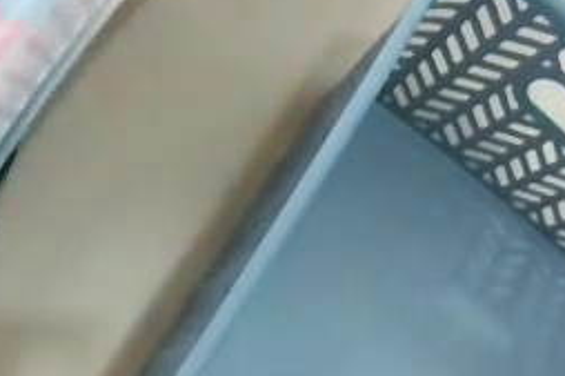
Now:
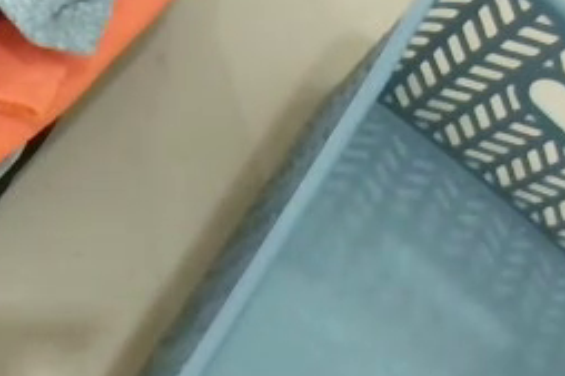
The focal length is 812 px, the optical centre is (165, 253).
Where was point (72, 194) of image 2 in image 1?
[71, 194]
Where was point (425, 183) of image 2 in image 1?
[424, 183]
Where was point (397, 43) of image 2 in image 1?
[395, 43]
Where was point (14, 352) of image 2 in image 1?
[14, 352]
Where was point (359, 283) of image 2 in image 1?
[358, 283]
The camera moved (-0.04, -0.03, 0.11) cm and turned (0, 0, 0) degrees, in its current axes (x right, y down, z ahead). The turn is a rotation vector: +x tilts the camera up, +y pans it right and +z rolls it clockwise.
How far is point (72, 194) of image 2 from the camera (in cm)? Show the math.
In image 1: (71, 194)
Lens distortion: small
With the camera's turn undone = (71, 194) rotated by (0, 0, 0) degrees = (71, 194)
Parallax in x = 71 - 72 = -1 px, too small to triangulate
Depth by eye ≈ 34.4 cm
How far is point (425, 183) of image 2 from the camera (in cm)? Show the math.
In image 1: (424, 183)
Lens distortion: too large to triangulate
Depth by eye ≈ 37.7 cm
